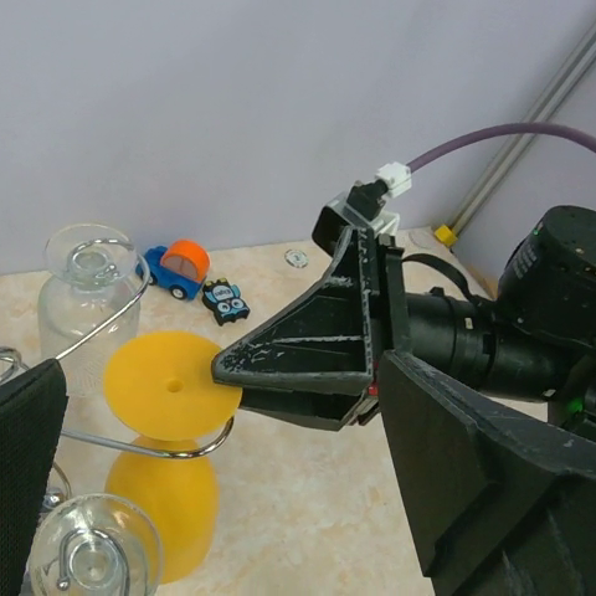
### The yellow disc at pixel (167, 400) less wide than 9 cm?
yes

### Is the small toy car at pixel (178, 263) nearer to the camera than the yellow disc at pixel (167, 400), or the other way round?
the yellow disc

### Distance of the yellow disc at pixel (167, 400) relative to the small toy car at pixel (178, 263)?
about 48 cm

